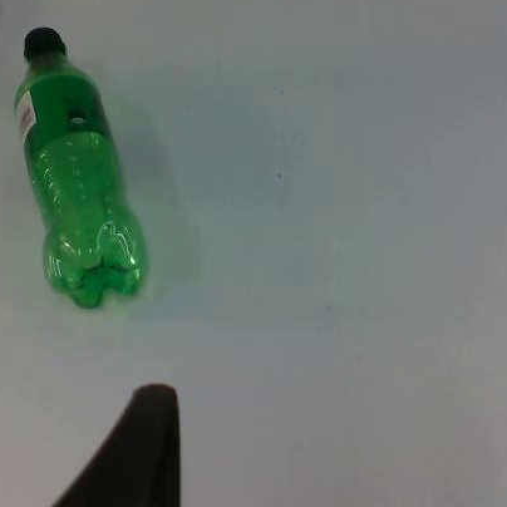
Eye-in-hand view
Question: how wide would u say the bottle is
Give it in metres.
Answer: 0.055

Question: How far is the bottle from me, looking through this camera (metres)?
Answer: 0.433

